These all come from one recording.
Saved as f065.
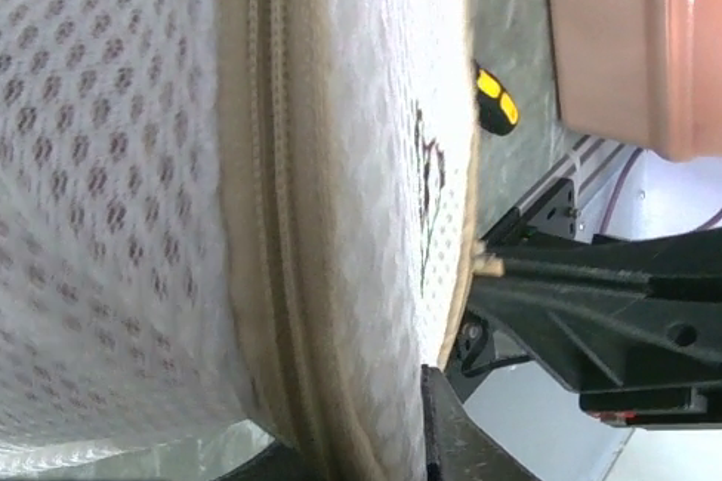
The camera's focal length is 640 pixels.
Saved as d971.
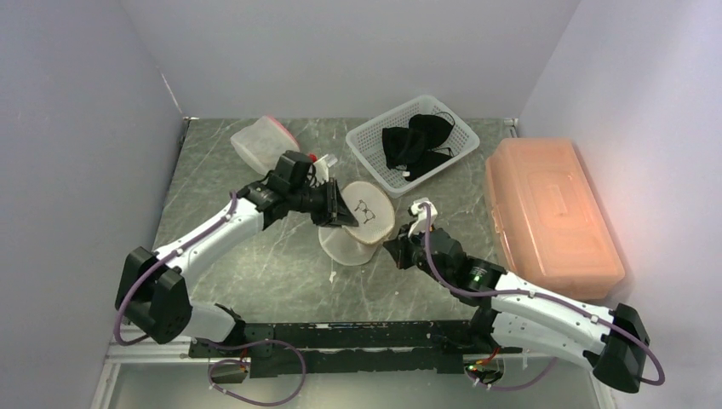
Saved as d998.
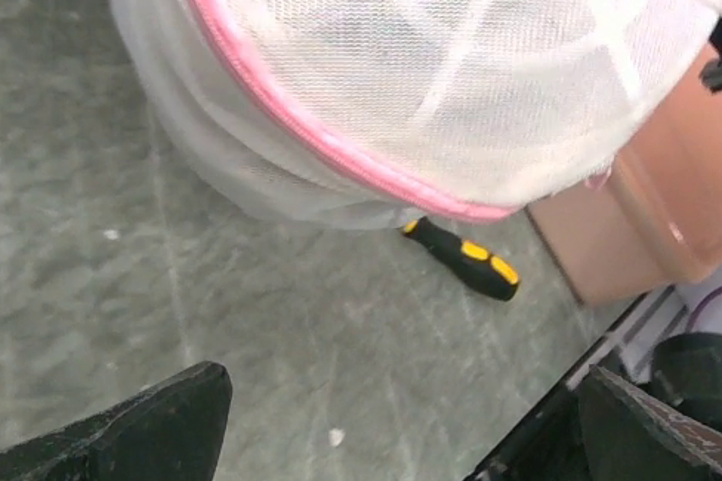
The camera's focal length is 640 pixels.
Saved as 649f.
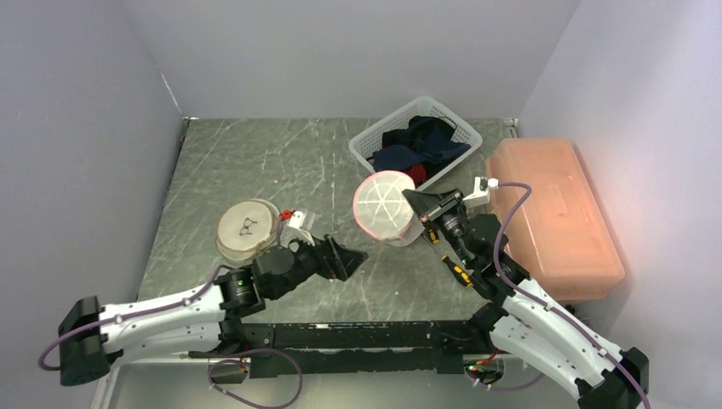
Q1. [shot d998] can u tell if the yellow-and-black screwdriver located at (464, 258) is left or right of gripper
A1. right

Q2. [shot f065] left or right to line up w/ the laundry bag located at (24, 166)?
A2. left

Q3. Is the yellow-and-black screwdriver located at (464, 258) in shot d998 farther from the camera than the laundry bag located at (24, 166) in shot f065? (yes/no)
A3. Yes.

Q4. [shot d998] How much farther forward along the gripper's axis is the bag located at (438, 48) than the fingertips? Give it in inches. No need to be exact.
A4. 3

